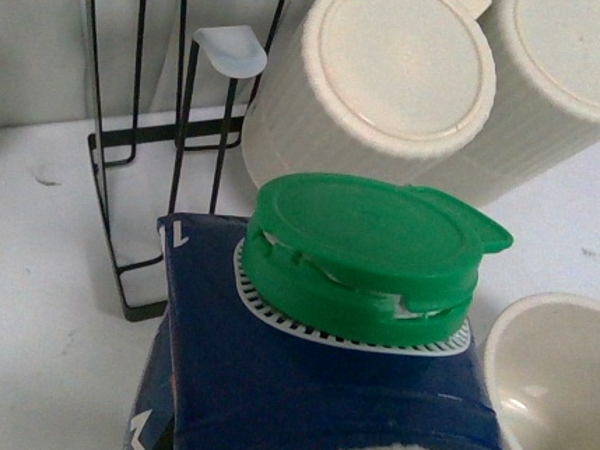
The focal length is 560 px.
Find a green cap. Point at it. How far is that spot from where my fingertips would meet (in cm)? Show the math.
Where the fingertips would meet: at (285, 310), depth ~ 10.2 cm
Green cap: at (365, 260), depth ~ 6.5 cm
Forward = object depth - fingertip depth = 6.5 - 10.2 = -3.7 cm
Right of the fingertips ~ 0.6 cm
Down from the fingertips ~ -1.4 cm
Straight-line distance = sqrt(forward**2 + right**2 + down**2) = sqrt((-3.7)**2 + 0.6**2 + (-1.4)**2) = 4.0 cm
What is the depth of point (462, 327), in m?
0.07
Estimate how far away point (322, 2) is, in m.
0.19
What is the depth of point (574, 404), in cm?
25.6
